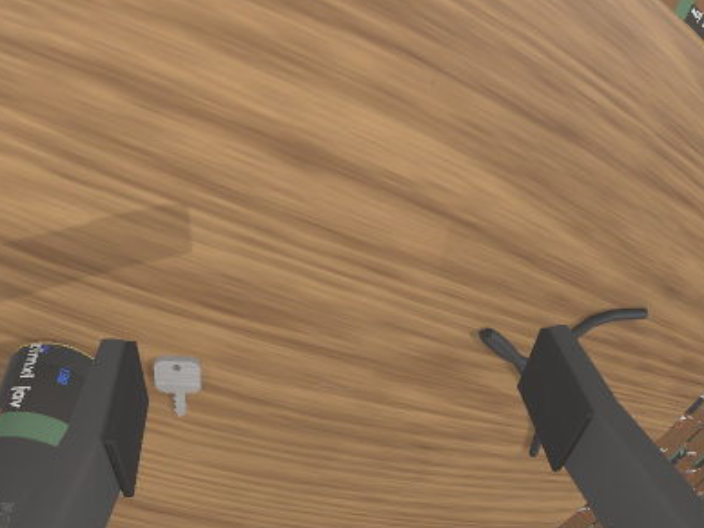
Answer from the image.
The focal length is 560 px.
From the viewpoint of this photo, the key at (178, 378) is 24.5 cm away.
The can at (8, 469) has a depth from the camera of 16.6 cm.
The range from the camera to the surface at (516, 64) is 19.1 cm.
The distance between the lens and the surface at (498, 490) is 36.8 cm.
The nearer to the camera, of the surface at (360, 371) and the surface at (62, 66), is the surface at (62, 66).
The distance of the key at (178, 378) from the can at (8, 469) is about 9.2 cm.
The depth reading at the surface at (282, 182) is 20.1 cm.
